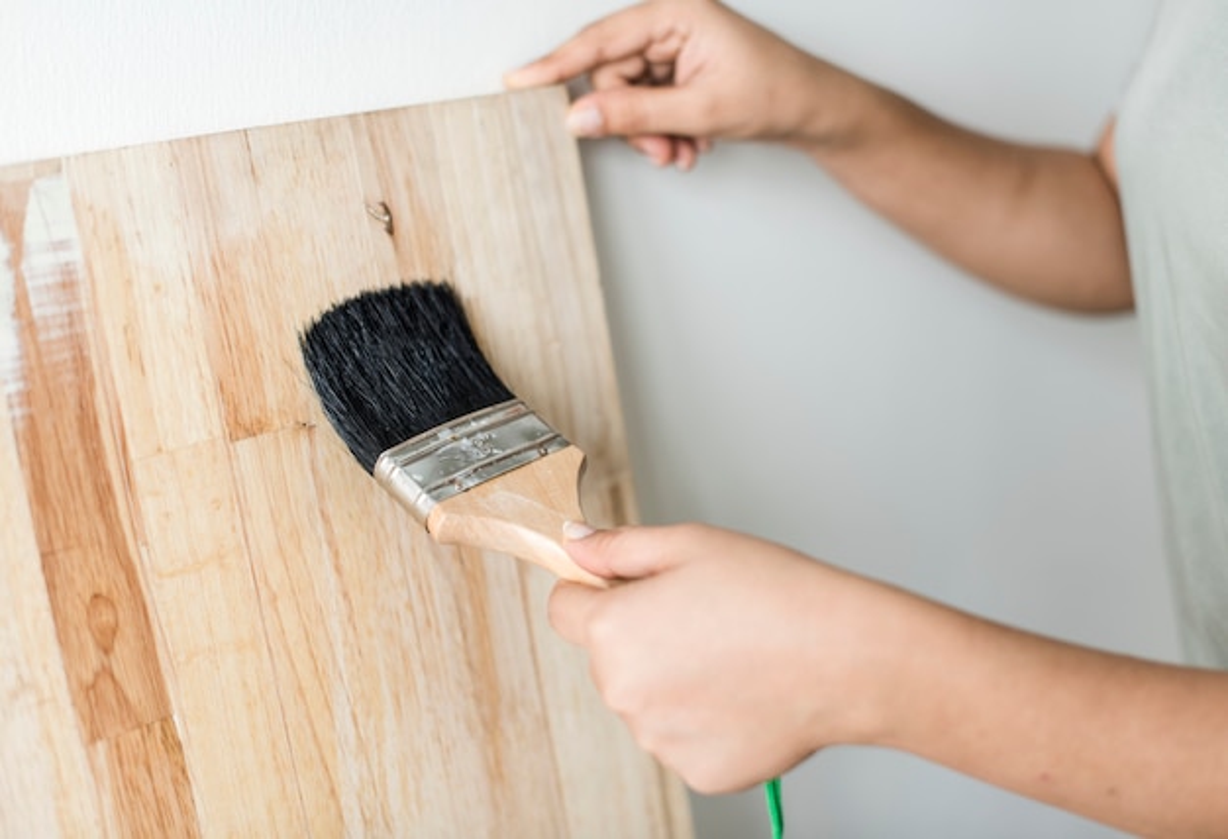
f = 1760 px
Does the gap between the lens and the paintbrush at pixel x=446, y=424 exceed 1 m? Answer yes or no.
no
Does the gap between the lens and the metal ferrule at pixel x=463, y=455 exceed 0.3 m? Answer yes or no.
yes
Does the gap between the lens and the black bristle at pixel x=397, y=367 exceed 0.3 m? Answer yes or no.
yes
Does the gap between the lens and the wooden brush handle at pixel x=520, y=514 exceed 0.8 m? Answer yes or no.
no
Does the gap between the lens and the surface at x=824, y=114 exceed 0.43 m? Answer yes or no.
yes
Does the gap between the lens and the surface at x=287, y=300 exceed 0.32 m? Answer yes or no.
yes
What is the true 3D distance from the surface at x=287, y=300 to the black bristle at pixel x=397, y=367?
0.046 m
